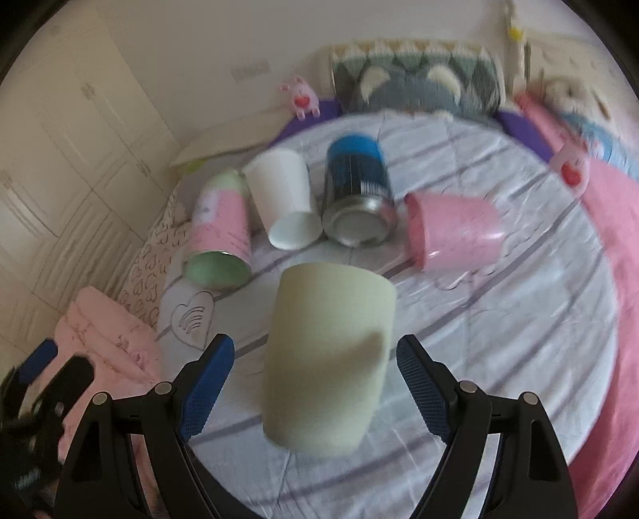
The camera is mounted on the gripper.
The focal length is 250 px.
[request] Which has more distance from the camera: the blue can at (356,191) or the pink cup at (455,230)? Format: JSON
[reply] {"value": "blue can"}
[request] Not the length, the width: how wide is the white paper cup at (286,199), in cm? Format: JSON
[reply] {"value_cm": 5}
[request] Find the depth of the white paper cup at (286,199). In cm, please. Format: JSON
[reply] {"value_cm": 21}
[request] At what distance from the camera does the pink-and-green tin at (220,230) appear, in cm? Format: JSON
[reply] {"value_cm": 20}
